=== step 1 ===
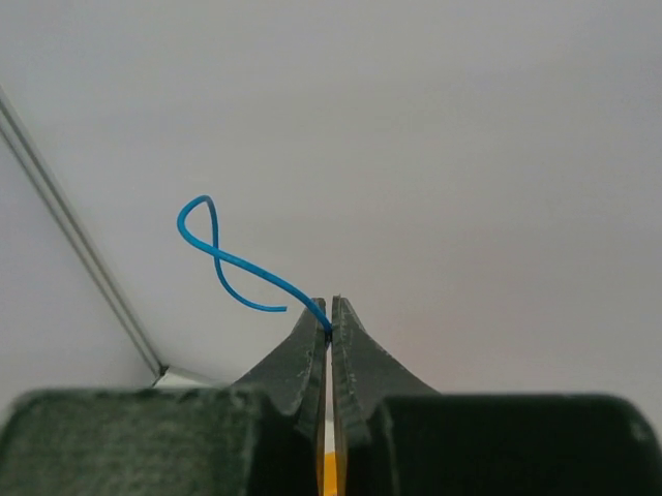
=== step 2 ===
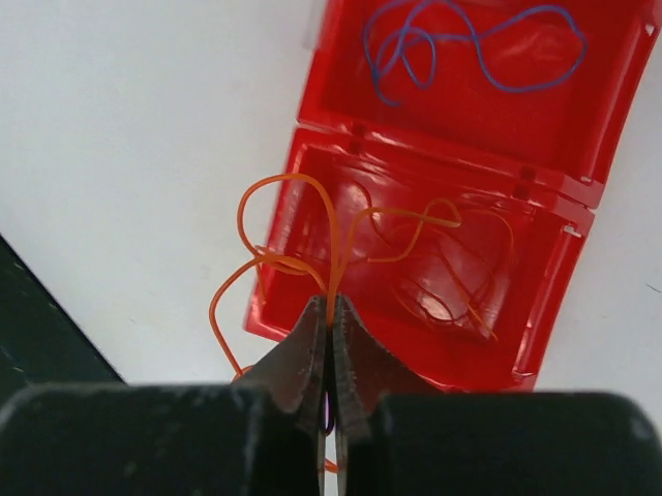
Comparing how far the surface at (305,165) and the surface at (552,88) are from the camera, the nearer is the surface at (305,165).
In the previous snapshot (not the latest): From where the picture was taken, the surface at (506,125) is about 39.9 cm away.
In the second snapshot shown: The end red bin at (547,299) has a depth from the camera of 27.0 cm.
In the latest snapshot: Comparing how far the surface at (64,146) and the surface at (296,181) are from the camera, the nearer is the surface at (296,181).
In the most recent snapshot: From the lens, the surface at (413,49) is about 30.1 cm away.
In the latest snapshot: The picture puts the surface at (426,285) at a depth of 31.5 cm.
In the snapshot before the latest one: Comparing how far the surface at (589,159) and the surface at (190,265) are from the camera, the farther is the surface at (190,265).
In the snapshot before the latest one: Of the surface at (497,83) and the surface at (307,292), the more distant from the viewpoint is the surface at (307,292).
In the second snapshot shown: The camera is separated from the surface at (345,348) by 9.6 cm.
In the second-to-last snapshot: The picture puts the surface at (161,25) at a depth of 50.8 cm.
